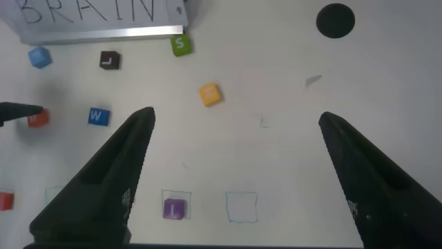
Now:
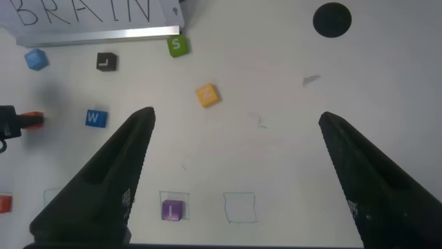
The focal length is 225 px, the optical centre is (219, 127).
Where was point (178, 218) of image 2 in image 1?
[180, 217]
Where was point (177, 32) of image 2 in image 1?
[181, 32]
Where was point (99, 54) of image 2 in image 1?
[102, 52]
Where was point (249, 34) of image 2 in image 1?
[252, 34]
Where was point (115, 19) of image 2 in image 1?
[119, 18]
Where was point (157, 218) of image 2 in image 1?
[158, 217]
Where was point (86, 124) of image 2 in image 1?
[89, 122]
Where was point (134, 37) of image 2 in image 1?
[137, 35]
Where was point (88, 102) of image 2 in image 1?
[91, 100]
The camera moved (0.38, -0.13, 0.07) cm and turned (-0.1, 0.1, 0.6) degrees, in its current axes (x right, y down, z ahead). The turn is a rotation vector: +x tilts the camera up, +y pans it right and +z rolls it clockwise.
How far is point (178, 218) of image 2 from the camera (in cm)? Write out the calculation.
Match in image 1: (180, 217)
Lens distortion: small
Corrected for the turn = (180, 217) rotated by (0.1, -0.1, -0.6) degrees = (181, 217)
Parallax in x = 181 - 178 = 3 px, too small to triangulate
Depth ≈ 35.9 cm
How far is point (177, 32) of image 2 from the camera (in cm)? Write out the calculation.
Match in image 1: (181, 32)
Lens distortion: small
Corrected for the turn = (181, 32) rotated by (0.1, -0.1, -0.6) degrees = (180, 32)
Parallax in x = 180 - 177 = 3 px, too small to triangulate
Depth ≈ 37.9 cm
